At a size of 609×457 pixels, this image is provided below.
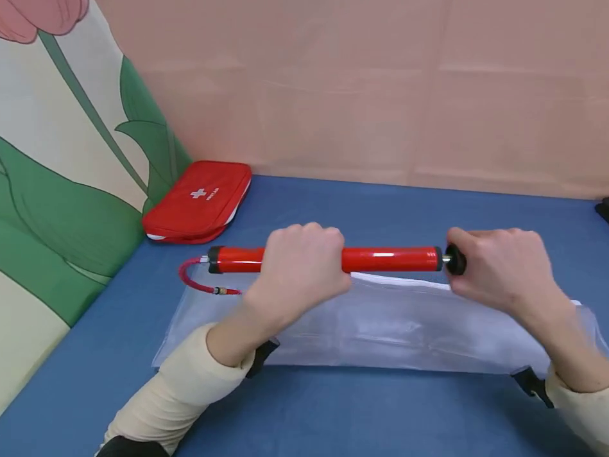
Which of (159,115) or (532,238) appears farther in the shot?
(159,115)

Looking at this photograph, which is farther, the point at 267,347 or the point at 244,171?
the point at 244,171

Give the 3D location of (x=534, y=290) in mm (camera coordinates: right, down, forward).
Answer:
(210, 63, 254)

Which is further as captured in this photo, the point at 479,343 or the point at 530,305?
the point at 479,343

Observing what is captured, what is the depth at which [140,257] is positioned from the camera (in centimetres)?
59.2

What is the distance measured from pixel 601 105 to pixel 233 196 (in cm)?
69.4

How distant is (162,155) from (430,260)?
0.581 m

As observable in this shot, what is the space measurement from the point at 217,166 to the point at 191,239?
0.222m

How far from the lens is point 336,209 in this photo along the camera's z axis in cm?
63.5

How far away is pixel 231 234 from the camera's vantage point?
60.8cm

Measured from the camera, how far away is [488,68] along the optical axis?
0.460 metres

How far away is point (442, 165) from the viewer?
0.608m

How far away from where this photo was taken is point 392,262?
12.27 inches

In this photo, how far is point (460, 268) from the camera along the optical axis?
0.298 m

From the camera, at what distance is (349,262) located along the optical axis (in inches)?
12.52

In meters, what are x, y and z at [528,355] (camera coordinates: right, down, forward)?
(0.279, 0.177, 0.348)

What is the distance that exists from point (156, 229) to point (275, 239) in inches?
14.87

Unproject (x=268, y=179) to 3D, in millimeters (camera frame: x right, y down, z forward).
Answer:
(-82, -127, 733)

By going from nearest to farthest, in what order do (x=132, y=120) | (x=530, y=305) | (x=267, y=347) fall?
1. (x=530, y=305)
2. (x=267, y=347)
3. (x=132, y=120)

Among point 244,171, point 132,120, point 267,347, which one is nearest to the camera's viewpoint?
point 267,347

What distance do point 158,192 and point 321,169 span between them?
33.9cm

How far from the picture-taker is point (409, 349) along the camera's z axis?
373 mm

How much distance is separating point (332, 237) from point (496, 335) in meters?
0.281
